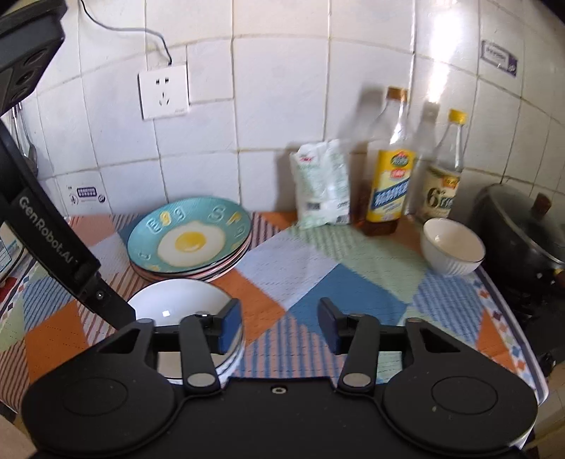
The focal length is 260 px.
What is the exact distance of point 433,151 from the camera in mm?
398

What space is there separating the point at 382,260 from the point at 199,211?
32.4cm

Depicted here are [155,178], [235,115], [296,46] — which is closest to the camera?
[296,46]

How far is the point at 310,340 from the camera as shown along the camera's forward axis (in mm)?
290

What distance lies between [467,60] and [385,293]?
18.10 inches

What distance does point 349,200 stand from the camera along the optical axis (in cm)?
46.7

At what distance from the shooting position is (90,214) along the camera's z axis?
0.497 metres

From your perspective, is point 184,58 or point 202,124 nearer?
point 184,58

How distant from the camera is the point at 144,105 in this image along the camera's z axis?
364 mm

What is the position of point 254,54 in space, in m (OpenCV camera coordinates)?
(-0.038, -0.296, 0.329)

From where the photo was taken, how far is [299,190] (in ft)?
1.436

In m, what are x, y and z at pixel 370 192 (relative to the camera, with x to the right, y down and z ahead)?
(0.152, -0.087, 0.412)

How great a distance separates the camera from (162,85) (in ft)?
1.135

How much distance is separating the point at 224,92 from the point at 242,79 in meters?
0.035

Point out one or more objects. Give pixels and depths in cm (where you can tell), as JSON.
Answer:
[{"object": "small ribbed bowl", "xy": [453, 251]}, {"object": "oil bottle", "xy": [388, 184], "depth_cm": 39.0}]

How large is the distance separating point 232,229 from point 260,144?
0.510ft

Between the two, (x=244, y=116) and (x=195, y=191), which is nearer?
(x=244, y=116)

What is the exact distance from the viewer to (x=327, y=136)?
1.375 feet
